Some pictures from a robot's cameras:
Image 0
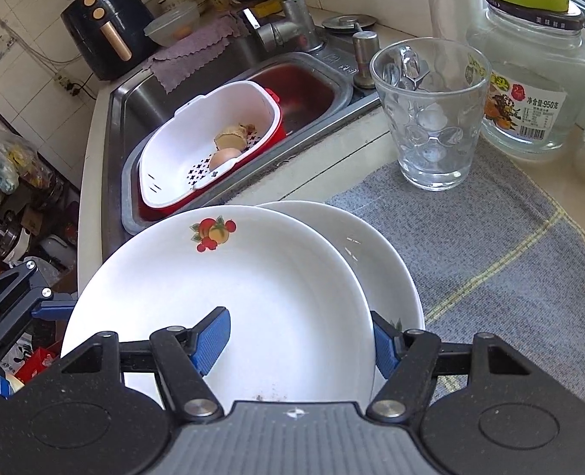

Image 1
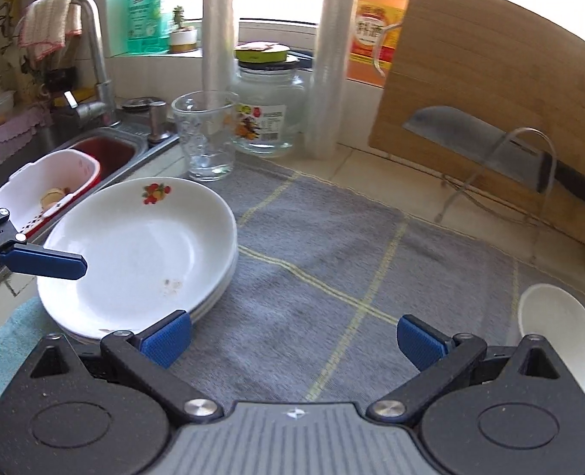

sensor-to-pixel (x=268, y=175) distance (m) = 0.403
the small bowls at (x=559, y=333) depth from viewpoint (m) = 0.215
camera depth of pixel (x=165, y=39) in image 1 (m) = 0.556
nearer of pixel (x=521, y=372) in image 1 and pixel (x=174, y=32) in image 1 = pixel (x=521, y=372) in image 1
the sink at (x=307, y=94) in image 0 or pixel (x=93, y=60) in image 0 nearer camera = sink at (x=307, y=94) in image 0
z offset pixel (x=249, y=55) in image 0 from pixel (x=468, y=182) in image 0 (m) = 0.493
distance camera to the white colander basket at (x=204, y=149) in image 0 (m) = 0.483
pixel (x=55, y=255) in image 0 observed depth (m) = 1.471
